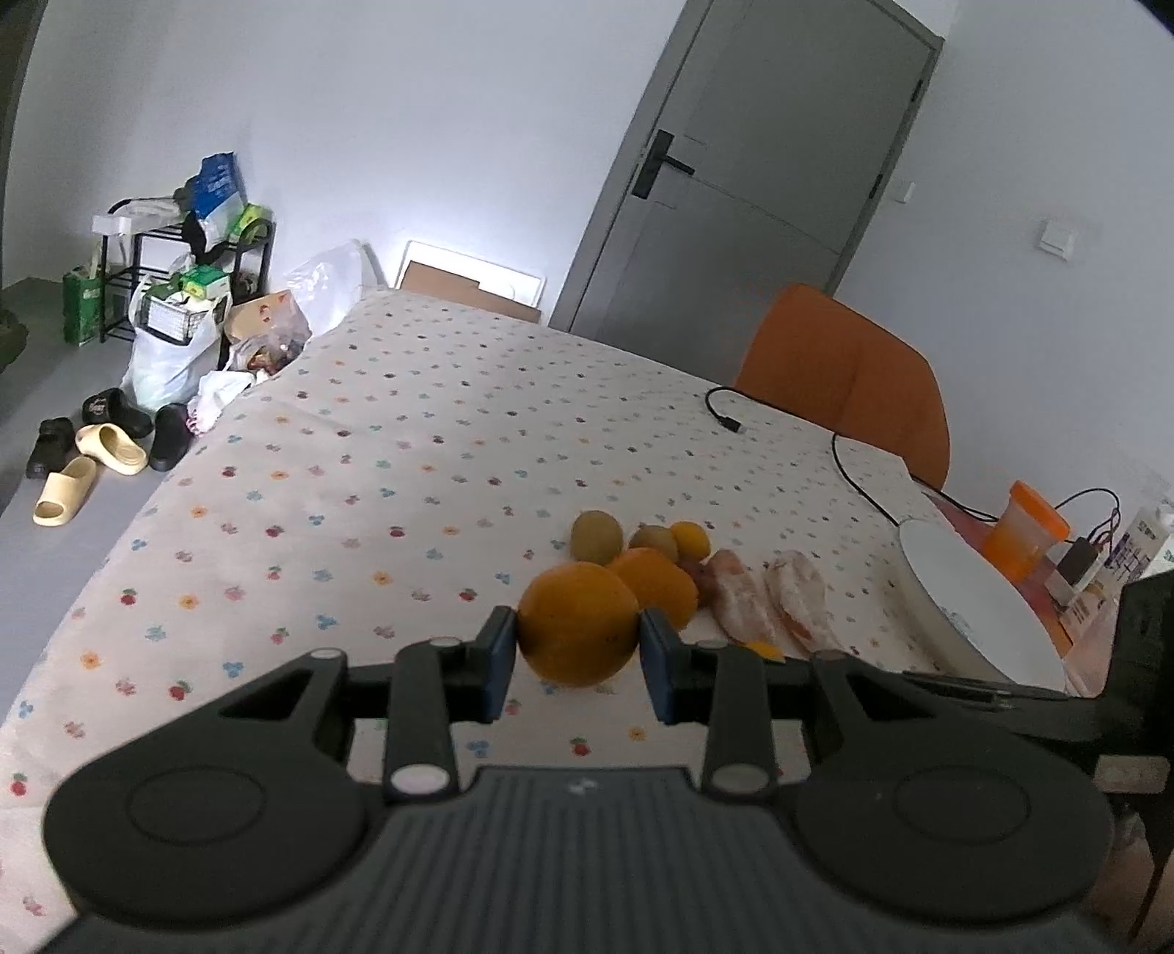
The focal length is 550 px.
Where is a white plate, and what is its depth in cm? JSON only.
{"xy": [980, 627], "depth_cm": 37.0}
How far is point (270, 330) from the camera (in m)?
1.432
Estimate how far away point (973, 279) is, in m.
1.087
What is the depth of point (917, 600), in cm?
31.9
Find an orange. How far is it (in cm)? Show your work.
Position in the image: (577, 610)
Edge pixels: (578, 562), (578, 686)
Size in the image = 686 - 562 = 124 px
Real size ≈ 3.4 cm
Distance from the camera = focal length * real size / size in the image = 550 * 3.4 / 124 = 15.1 cm
